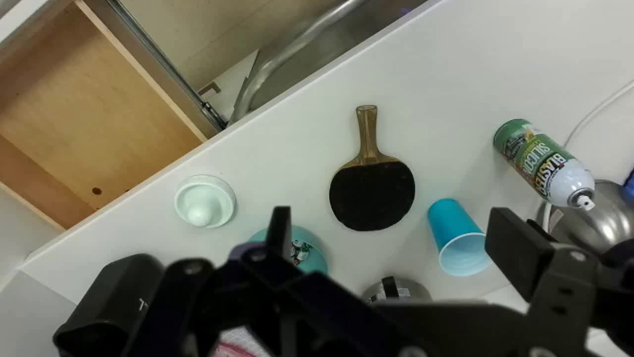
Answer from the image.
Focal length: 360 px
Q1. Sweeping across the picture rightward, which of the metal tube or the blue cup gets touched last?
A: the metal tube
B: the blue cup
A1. B

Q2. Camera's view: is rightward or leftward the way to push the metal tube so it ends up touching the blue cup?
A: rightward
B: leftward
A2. A

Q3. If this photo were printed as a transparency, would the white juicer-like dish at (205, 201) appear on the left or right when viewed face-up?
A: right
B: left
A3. B

